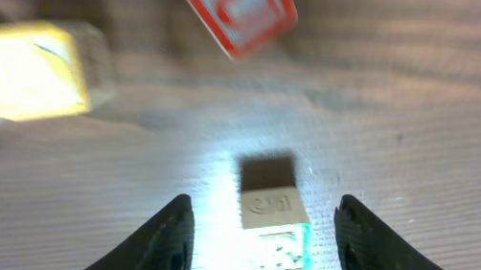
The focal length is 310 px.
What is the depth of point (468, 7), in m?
0.147
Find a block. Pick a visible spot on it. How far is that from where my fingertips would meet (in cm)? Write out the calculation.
Where the fingertips would meet: at (259, 212), depth ≈ 9.5 cm
Block: at (275, 217), depth ≈ 13.8 cm
Forward = object depth - fingertip depth = 13.8 - 9.5 = 4.3 cm
Right of the fingertips ≈ 0.7 cm
Down from the fingertips ≈ 1.7 cm
Straight-line distance = √(forward² + right² + down²) = √(4.3² + 0.7² + 1.7²) = 4.7 cm
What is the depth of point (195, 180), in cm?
15.5
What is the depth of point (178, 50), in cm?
13.8
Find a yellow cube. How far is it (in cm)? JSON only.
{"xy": [39, 59], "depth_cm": 10.5}
